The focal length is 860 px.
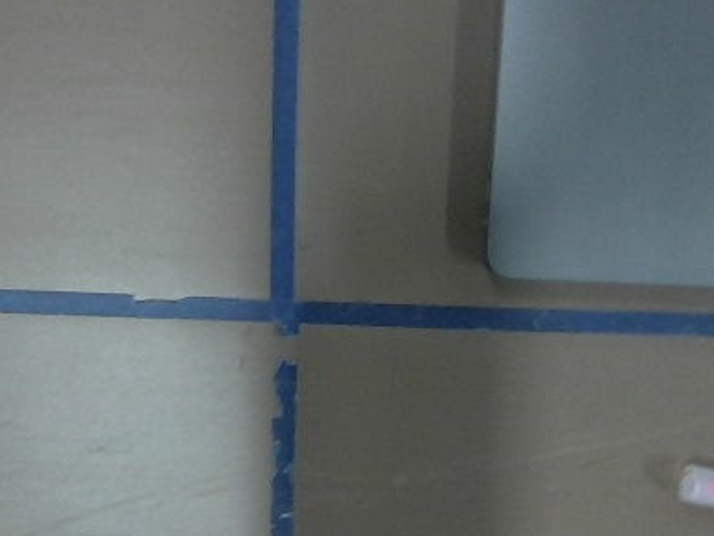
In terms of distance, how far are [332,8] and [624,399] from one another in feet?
0.696

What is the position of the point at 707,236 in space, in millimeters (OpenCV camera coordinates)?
(146, -13, 376)

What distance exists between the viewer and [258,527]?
0.396 metres

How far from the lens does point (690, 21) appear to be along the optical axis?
0.356 m

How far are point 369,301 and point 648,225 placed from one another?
0.395 feet

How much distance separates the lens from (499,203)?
0.371m

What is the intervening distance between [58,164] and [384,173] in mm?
140

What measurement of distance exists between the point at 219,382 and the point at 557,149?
17.6 centimetres

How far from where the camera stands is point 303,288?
1.228ft

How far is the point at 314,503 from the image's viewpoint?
395 mm

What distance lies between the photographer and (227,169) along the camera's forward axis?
0.362 m

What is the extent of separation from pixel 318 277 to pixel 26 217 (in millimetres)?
129

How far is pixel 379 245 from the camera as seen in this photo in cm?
37.2

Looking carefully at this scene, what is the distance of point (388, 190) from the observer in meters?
0.368

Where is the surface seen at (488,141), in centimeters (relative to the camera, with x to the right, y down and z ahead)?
(5.5, -5.3, 36.6)

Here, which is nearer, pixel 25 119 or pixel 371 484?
pixel 25 119

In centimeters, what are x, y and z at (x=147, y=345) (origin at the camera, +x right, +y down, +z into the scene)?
(-9.3, 3.5, 37.6)

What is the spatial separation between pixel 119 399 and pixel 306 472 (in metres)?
0.091

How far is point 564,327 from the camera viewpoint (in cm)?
38.4

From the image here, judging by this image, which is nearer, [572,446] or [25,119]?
[25,119]
